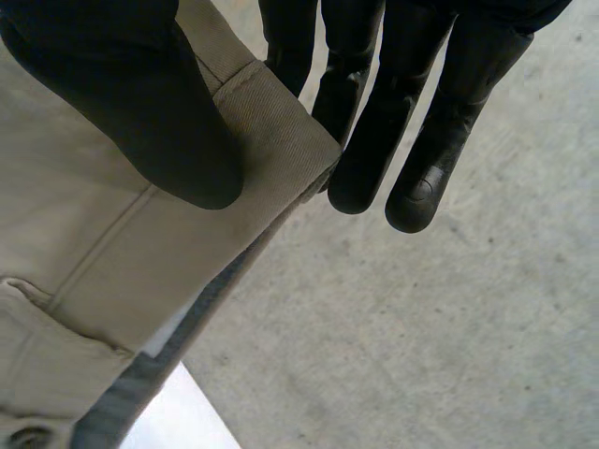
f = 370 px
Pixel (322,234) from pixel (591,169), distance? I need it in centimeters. 46.4 centimeters
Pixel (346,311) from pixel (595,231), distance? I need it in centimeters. 43.0 centimeters
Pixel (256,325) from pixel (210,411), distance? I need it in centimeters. 18.1 centimeters
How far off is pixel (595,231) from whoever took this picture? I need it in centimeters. 59.5 centimeters
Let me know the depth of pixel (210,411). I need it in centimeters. 68.9 centimeters
